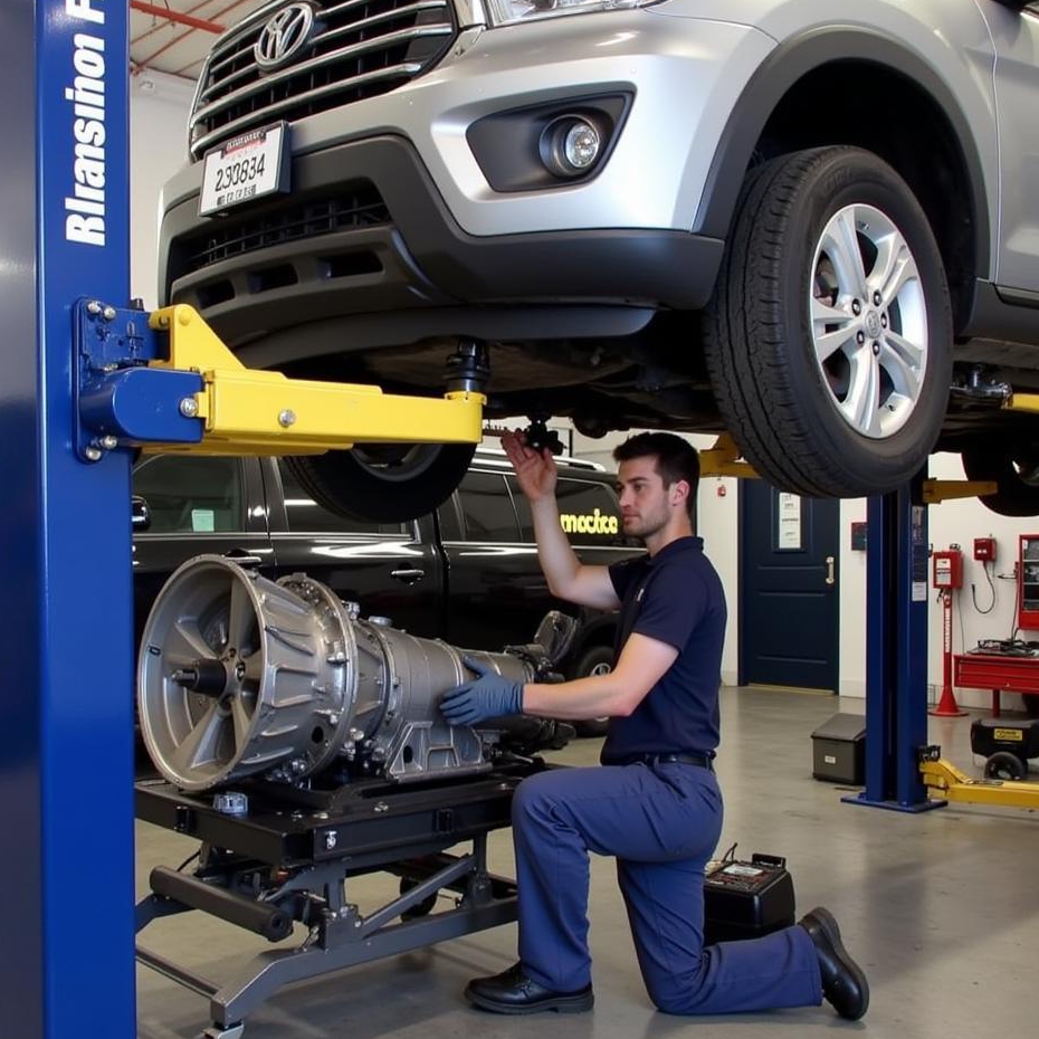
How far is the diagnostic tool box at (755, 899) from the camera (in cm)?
293.6
